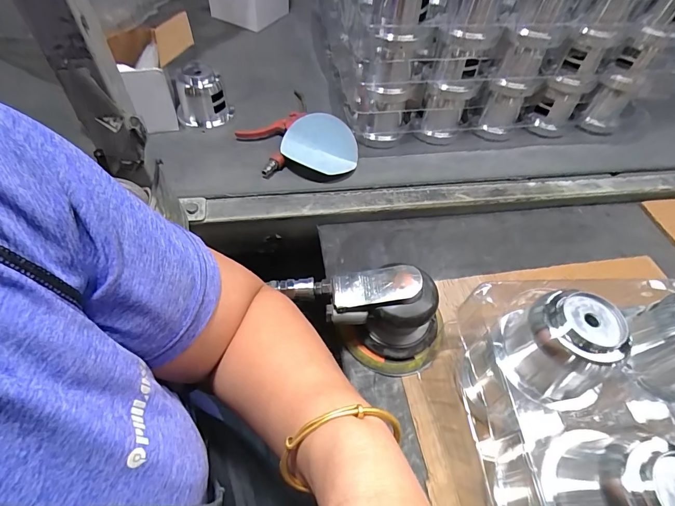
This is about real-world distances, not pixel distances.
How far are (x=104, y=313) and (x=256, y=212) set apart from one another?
0.339m

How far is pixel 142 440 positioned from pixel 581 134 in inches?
30.09

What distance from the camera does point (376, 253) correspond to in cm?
50.5

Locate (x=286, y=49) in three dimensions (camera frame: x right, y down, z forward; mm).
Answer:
(-101, -404, 743)

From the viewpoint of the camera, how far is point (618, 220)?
22.62 inches

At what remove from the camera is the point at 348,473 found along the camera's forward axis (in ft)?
0.496

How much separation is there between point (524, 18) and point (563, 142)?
22.7 centimetres

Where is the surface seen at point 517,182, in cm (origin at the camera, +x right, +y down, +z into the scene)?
(27.7, -10.9, 57.8)

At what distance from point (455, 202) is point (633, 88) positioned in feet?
1.242

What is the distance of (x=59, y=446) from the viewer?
0.147 meters

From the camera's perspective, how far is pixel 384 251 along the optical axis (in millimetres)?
509

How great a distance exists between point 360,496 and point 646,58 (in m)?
0.777

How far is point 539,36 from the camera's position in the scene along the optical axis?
53.8 cm

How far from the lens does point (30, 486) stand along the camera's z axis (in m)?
0.142

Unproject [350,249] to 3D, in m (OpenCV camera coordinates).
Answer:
(0.018, -0.005, 0.503)

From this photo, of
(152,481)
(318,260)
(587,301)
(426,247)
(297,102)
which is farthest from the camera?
(297,102)

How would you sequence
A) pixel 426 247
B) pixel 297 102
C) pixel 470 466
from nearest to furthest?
pixel 470 466 < pixel 426 247 < pixel 297 102

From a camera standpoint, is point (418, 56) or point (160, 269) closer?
point (160, 269)

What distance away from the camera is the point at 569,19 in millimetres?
529

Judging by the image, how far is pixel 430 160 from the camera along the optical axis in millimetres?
609

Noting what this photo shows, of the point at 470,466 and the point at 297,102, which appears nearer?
the point at 470,466

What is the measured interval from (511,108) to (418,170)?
0.189m

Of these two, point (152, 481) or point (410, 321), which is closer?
point (152, 481)
